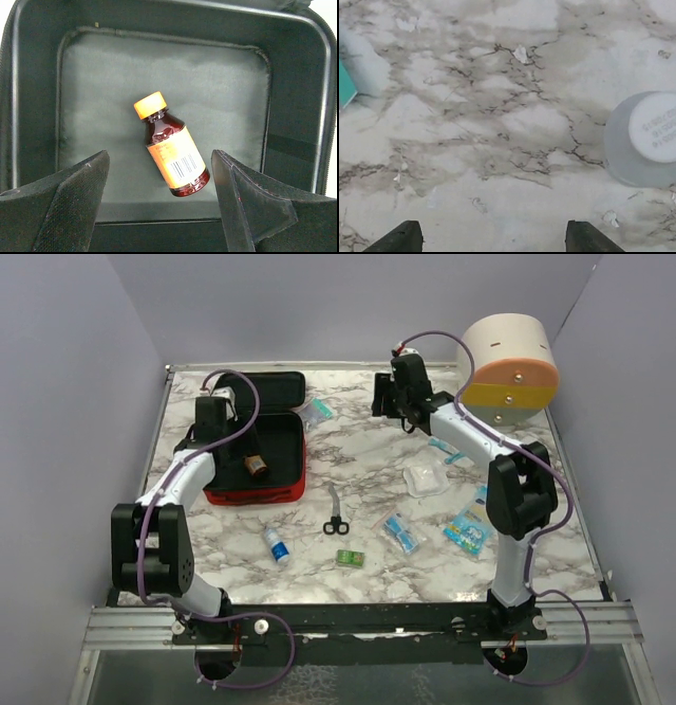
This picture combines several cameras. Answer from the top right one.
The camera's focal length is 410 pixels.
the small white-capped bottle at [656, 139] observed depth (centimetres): 16.2
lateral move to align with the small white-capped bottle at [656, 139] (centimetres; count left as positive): -6.4
